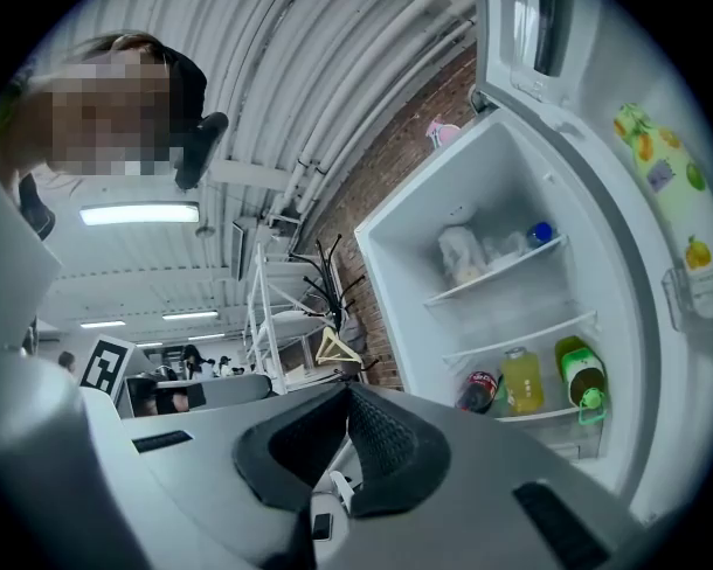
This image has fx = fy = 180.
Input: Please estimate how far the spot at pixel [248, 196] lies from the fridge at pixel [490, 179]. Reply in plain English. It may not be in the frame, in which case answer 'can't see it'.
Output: Approximately 217 cm.
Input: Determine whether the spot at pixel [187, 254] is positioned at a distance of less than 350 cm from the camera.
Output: Yes.
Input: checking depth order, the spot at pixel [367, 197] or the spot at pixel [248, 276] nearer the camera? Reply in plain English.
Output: Looks like the spot at pixel [367, 197].
